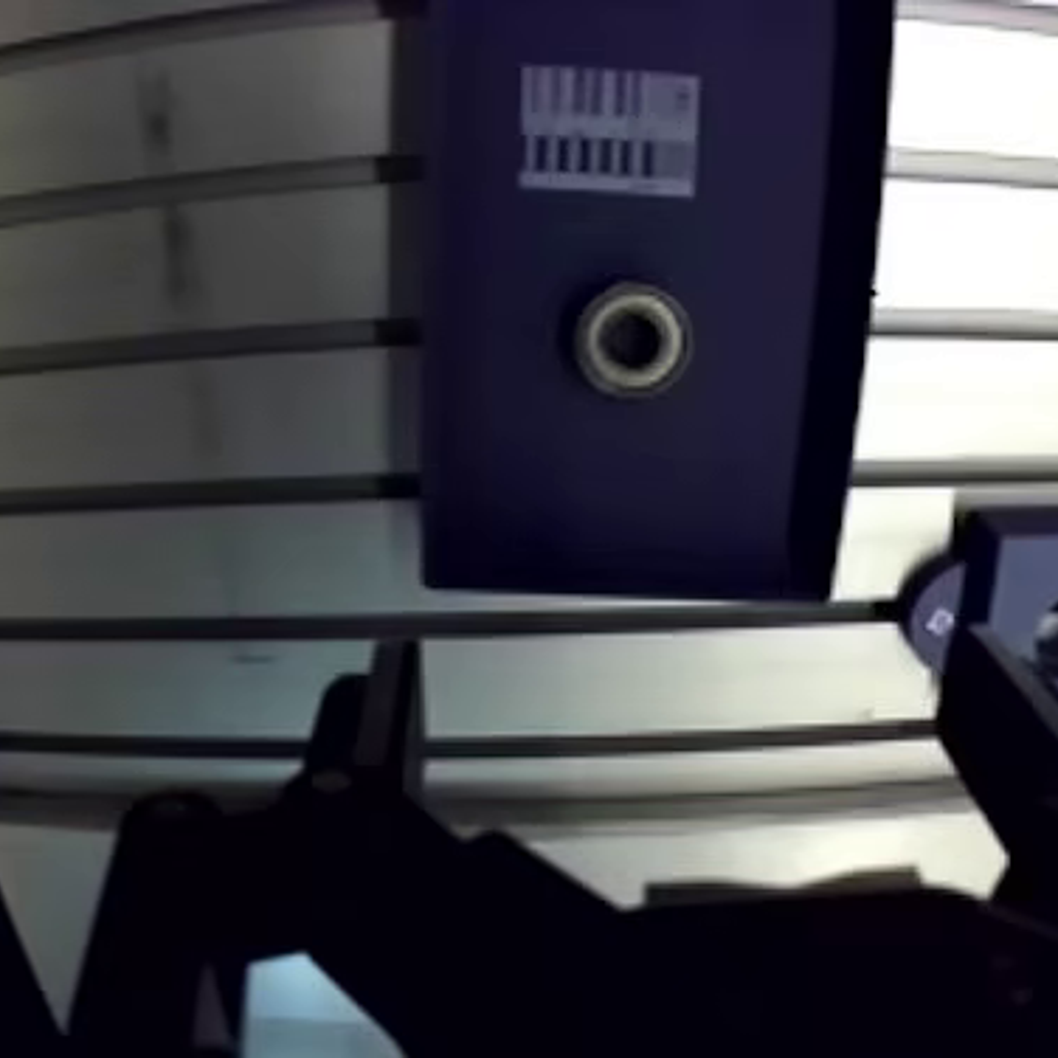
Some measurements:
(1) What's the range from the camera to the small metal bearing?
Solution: 31.4 centimetres.
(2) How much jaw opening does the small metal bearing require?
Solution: 3.4 centimetres.
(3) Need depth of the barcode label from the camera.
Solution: 29.1 centimetres.
